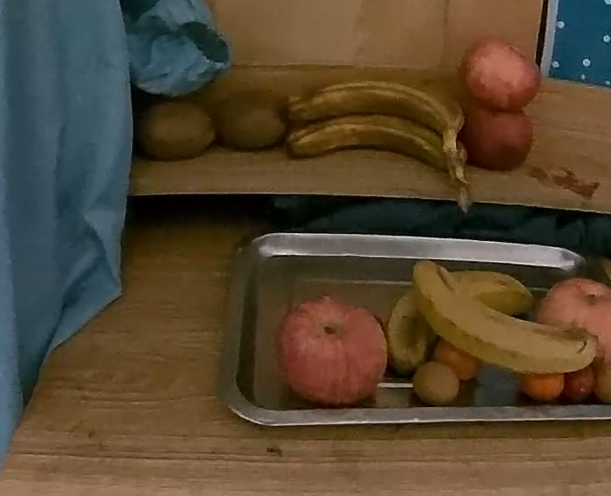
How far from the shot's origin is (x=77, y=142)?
45.0 centimetres

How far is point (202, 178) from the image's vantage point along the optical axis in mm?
517

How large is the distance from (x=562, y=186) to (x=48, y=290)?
1.354 ft

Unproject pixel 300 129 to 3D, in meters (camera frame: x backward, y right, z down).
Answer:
(-0.542, -0.004, -0.100)

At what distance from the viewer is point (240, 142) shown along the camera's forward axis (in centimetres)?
54.6

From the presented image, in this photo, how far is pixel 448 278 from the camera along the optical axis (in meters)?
0.407

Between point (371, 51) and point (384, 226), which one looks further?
point (371, 51)

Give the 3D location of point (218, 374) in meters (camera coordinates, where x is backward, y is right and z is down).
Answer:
(-0.411, -0.056, 0.081)

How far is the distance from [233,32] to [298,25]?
57 millimetres

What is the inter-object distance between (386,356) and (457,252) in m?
0.176

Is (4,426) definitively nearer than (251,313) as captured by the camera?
Yes

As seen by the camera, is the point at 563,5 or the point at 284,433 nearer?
the point at 284,433

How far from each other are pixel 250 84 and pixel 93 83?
0.152 m

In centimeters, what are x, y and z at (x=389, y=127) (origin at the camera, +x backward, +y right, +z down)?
(-54.5, 7.0, -10.4)

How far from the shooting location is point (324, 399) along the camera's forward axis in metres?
0.368

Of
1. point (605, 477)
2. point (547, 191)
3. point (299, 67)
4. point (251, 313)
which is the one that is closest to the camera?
point (605, 477)

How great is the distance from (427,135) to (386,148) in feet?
0.129

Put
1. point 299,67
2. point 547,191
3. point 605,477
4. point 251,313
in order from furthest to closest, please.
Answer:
point 299,67 → point 547,191 → point 251,313 → point 605,477

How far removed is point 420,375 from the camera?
387mm

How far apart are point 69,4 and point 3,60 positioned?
4.35 inches

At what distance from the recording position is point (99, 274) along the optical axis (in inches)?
18.84

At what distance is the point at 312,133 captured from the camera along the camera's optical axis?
0.535m

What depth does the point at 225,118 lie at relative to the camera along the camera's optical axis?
543 mm
